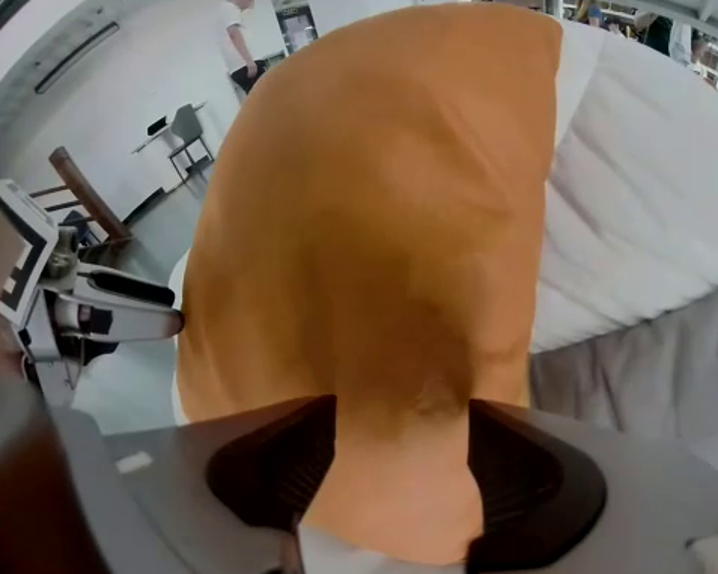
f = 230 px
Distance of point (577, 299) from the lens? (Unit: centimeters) 15.9 centimeters
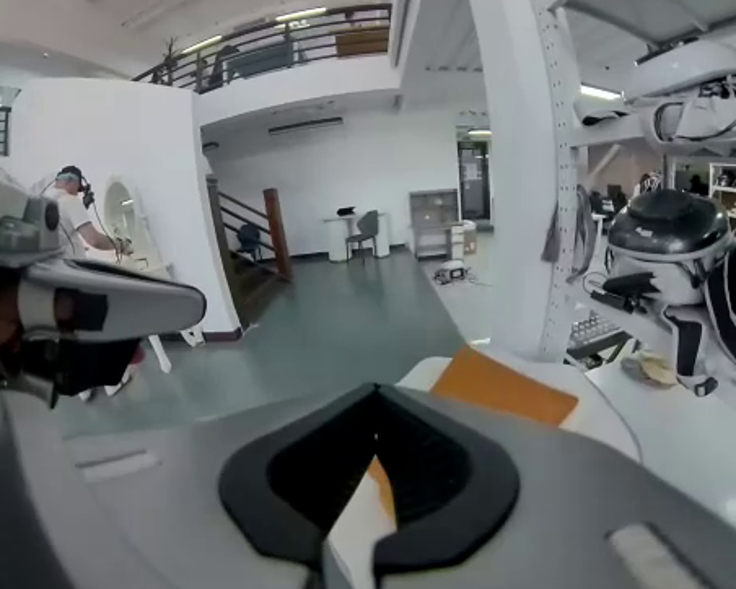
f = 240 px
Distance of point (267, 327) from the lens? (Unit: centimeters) 219.0 centimeters
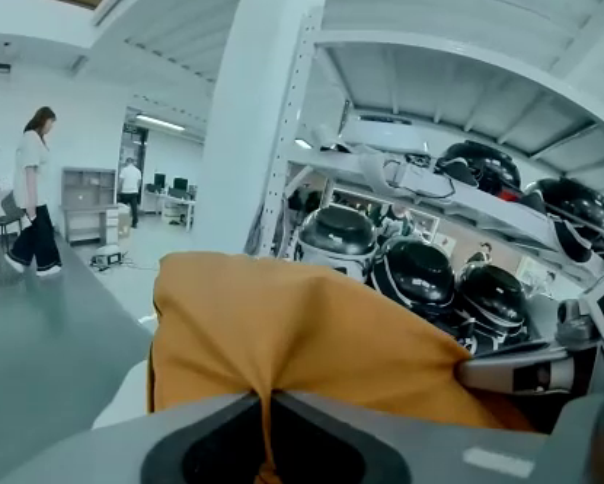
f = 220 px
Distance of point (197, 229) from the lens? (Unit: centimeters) 75.8 centimeters
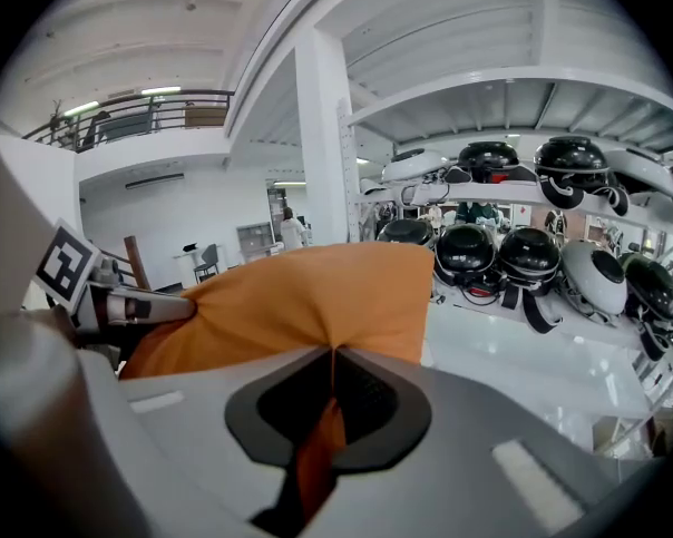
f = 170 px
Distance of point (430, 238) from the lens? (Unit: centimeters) 81.4 centimeters
